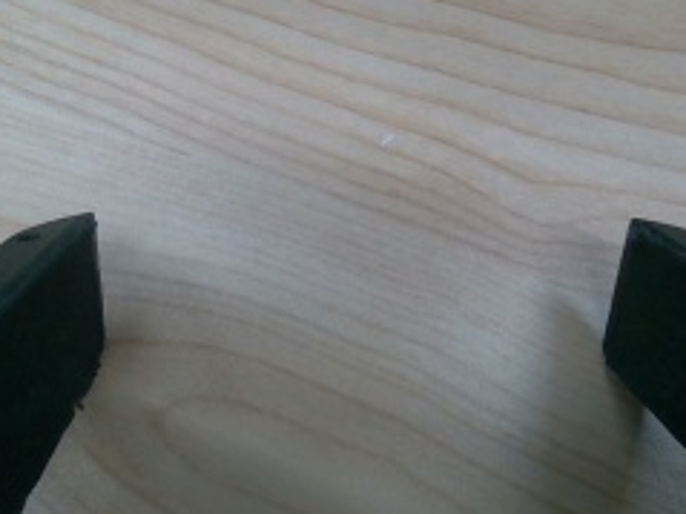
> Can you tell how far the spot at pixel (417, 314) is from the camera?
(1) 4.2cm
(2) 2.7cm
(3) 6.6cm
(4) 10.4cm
4
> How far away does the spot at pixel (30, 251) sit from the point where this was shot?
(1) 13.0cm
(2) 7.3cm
2
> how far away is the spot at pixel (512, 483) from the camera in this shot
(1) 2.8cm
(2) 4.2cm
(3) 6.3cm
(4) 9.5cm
4
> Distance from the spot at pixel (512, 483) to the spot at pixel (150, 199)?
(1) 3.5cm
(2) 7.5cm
2
